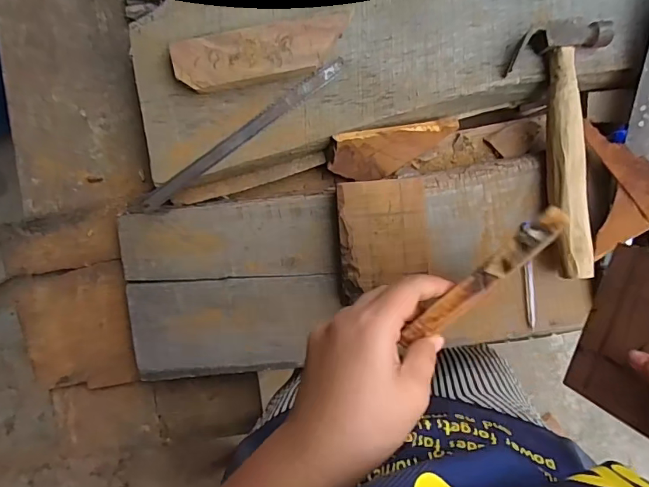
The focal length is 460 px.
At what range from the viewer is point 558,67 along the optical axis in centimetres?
54.5

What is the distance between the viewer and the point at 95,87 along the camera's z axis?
2.056 ft

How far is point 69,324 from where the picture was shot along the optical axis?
61.1cm

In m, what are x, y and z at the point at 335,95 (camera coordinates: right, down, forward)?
(0.014, -0.182, 0.566)

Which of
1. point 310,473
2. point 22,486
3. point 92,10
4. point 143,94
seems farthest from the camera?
point 22,486

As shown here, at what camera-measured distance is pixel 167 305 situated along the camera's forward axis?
588 millimetres

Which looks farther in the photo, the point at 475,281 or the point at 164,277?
the point at 164,277

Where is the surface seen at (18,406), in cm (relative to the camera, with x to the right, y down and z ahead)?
(-94.1, 50.0, 138.3)

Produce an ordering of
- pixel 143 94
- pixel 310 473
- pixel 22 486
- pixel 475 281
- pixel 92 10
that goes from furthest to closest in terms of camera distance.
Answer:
pixel 22 486 > pixel 92 10 > pixel 143 94 > pixel 475 281 > pixel 310 473

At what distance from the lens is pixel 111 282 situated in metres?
0.621

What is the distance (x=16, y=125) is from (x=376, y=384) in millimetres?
636

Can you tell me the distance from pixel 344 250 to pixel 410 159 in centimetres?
15.3

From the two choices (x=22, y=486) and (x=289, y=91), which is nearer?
(x=289, y=91)

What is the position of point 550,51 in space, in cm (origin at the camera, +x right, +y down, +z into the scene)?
(27.0, -22.9, 55.6)

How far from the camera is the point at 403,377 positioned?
26.1cm

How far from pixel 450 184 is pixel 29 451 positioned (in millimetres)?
1481

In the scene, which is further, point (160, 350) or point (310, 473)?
point (160, 350)

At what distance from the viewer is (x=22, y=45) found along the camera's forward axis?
0.621m

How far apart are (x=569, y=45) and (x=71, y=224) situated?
2.189 feet

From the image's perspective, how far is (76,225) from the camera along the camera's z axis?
2.033 feet

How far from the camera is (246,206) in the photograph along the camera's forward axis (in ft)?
1.923

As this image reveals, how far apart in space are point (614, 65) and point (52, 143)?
0.734 metres

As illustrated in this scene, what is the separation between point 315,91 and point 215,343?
0.342m
